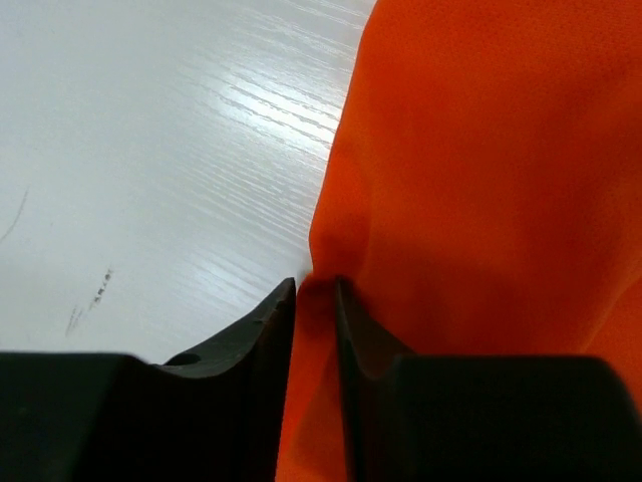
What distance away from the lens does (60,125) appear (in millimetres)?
166

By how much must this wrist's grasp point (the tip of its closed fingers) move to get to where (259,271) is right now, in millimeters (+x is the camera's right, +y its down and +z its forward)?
(-23, -6, 10)

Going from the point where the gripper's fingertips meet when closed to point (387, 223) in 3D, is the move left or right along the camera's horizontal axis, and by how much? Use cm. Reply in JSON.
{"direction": "right", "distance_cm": 2.5}

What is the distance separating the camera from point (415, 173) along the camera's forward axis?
127mm

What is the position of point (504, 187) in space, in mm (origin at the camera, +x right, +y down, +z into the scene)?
(54, -16, 121)

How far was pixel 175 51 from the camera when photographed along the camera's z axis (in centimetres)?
14.8

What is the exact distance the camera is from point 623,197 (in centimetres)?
11.1

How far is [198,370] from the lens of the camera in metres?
0.065

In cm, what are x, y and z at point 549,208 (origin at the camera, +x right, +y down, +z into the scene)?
(6.6, -0.9, 11.9)

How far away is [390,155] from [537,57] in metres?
0.050

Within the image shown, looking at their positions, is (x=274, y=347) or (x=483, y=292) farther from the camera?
(x=483, y=292)

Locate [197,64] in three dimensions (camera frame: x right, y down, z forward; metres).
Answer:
(-0.050, -0.065, 0.147)

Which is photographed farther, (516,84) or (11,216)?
(11,216)

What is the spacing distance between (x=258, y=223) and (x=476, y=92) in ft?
0.294

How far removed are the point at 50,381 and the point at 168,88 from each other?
0.471 ft

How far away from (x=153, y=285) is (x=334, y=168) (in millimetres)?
97

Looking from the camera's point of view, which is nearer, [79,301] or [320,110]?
[320,110]

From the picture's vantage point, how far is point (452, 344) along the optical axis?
0.133m

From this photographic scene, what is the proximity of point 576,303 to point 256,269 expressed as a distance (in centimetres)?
11.3

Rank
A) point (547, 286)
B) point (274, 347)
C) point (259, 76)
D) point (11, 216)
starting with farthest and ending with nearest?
point (11, 216), point (259, 76), point (547, 286), point (274, 347)

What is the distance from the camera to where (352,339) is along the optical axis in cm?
8.9

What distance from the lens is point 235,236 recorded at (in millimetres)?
158

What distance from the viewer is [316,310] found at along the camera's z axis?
0.482 ft

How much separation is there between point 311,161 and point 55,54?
11.7 cm

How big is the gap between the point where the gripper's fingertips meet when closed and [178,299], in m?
0.064

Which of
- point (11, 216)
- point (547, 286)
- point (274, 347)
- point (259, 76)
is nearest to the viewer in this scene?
point (274, 347)

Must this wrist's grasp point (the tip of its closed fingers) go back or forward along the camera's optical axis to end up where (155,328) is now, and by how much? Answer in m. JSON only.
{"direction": "forward", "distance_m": 0.027}
